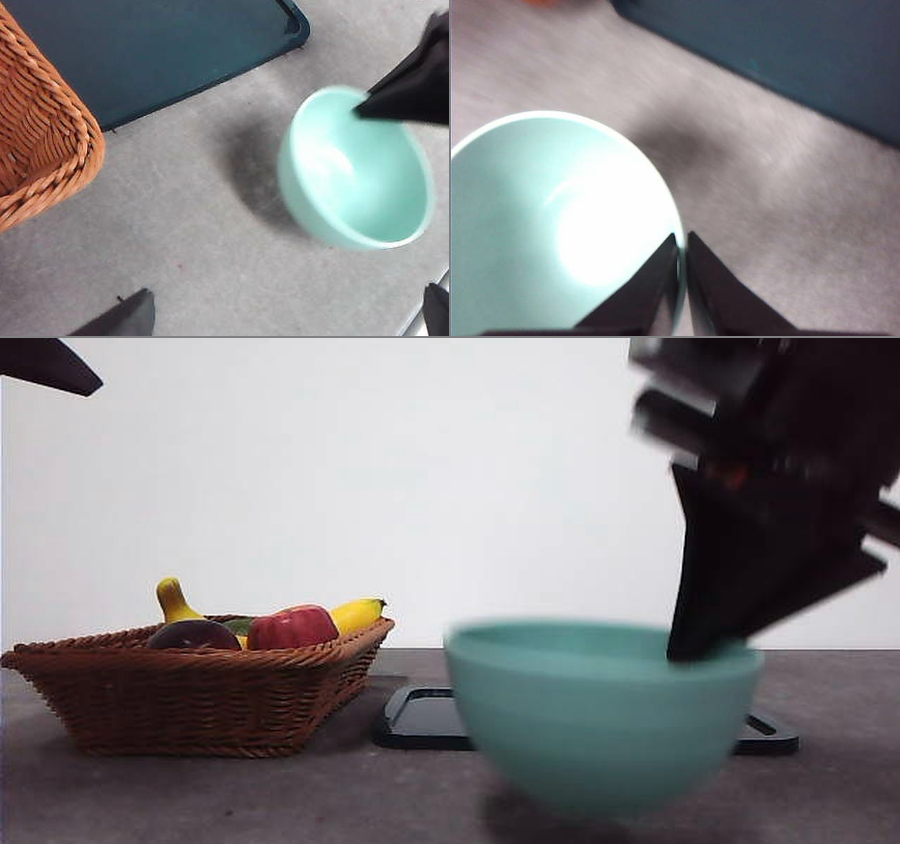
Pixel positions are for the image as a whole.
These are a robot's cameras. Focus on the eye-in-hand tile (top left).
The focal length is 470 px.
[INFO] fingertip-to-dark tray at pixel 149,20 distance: 345 millimetres.
